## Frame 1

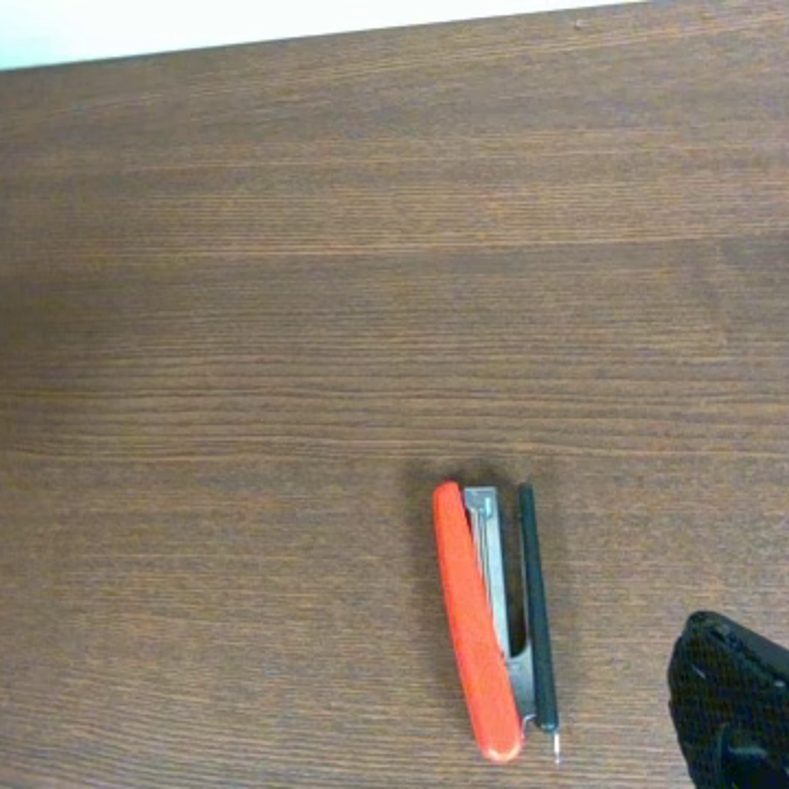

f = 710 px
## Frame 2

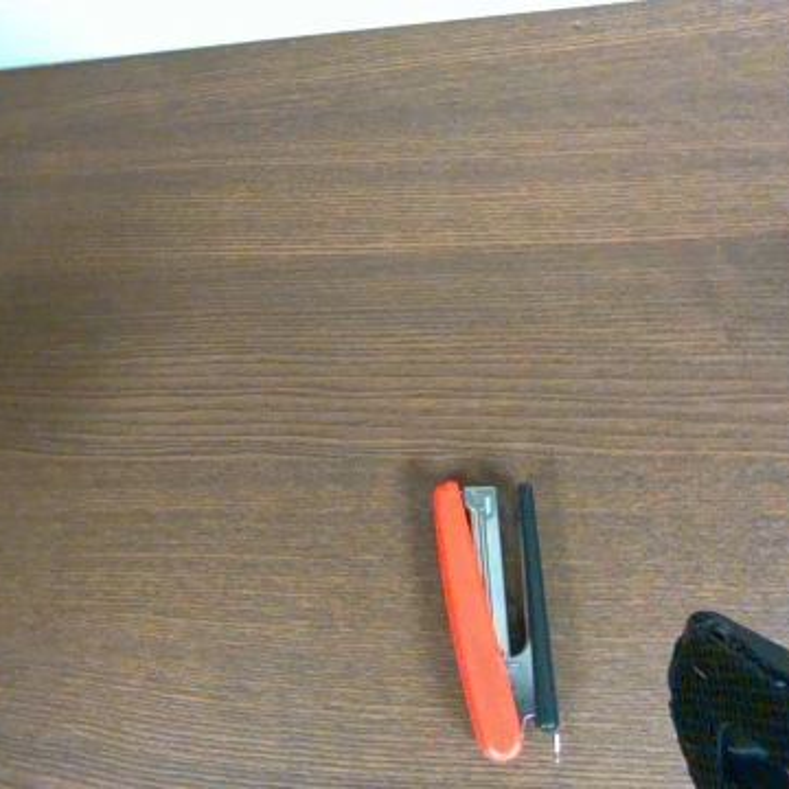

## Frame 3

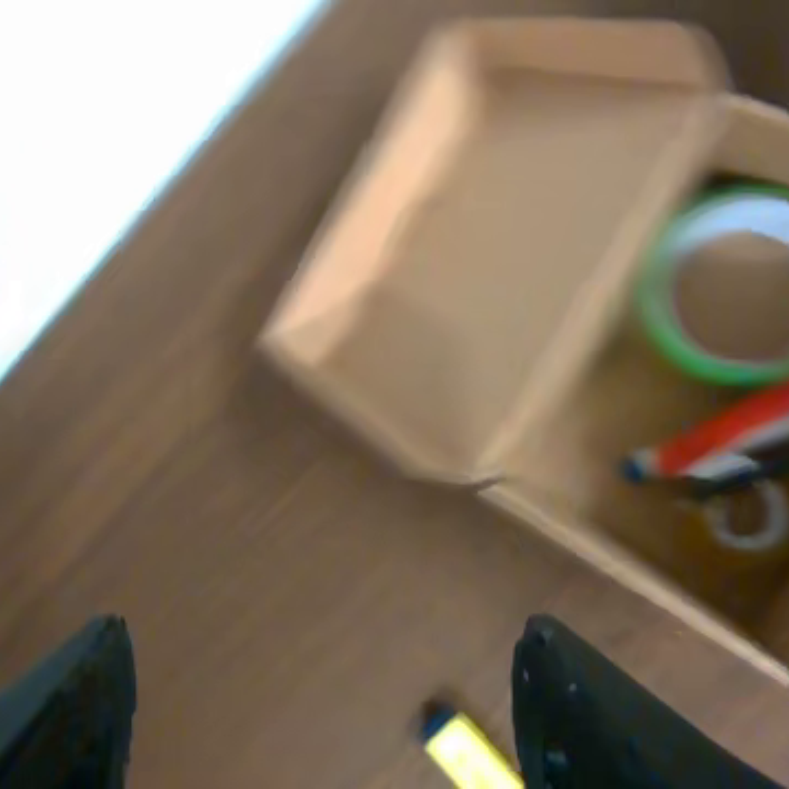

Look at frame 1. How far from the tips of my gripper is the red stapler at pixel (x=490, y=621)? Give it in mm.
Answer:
~192 mm
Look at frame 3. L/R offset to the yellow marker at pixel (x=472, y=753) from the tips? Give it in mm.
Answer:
77 mm right
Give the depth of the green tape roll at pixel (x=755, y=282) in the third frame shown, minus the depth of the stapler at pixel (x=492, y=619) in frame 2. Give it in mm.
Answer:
94 mm
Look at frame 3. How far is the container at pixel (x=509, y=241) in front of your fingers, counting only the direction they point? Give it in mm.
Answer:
~266 mm
